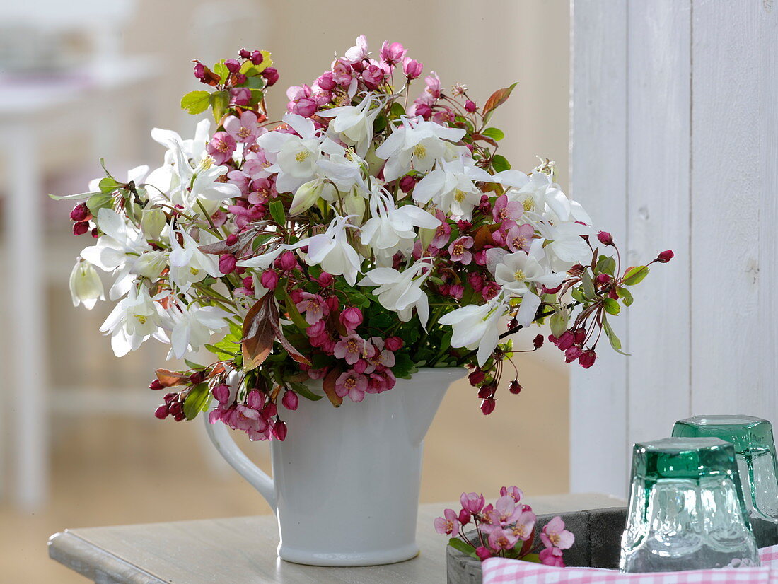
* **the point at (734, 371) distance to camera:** 1.5m
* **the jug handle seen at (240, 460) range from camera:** 1.4m
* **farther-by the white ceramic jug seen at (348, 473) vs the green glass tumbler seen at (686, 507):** 0.3m
